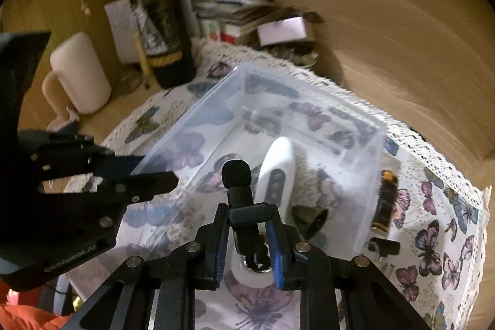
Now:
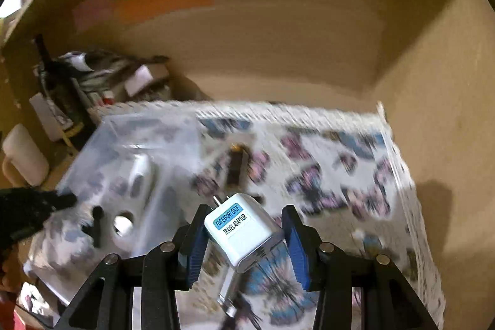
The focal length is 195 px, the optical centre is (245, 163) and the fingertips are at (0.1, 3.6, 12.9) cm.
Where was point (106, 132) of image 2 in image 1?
[234, 85]
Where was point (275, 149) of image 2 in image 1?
[416, 193]
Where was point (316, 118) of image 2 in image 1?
[445, 172]
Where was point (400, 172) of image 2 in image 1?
[477, 257]
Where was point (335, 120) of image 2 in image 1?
[456, 181]
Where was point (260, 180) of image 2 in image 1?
[400, 224]
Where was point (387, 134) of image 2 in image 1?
[483, 218]
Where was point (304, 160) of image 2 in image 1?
[431, 214]
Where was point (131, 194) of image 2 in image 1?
[266, 195]
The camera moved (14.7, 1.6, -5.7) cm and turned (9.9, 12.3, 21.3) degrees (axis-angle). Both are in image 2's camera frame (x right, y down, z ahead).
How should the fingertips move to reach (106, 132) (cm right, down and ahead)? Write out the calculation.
Match in image 1: (234, 85)
Lens distortion: too large to triangulate
Depth ≈ 24.7 cm
Right of the camera ≈ -21.9 cm
Down from the camera ≈ -4.8 cm
Offset = (right, down, depth) − fingertips = (-21.9, -4.8, 24.7) − (0.1, 3.6, 12.9) = (-22.0, -8.4, 11.8) cm
Between the fingers? no
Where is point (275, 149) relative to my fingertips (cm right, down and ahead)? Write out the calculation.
Match in image 1: (416, 193)
Lens distortion: too large to triangulate
Depth ≈ 28.7 cm
Right of the camera = (x − centre x) × depth / focal length = (275 − 245) × 28.7 / 195 = 4.4 cm
Down from the camera = (y − centre y) × depth / focal length = (149 − 163) × 28.7 / 195 = -2.1 cm
Offset = (right, down, depth) − fingertips = (4.4, -2.1, 28.7) − (0.1, 3.6, 12.9) = (4.3, -5.7, 15.8) cm
Between the fingers? no
